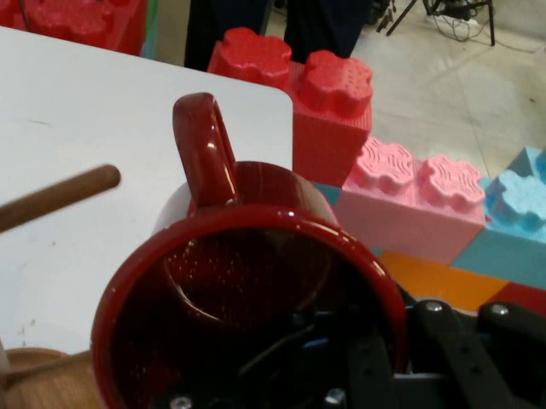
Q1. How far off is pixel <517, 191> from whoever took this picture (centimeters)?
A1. Looks like 105.4 cm.

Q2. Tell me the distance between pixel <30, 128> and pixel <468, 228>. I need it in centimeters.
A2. It's about 81.9 cm.

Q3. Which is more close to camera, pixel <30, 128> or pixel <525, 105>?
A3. That's pixel <30, 128>.

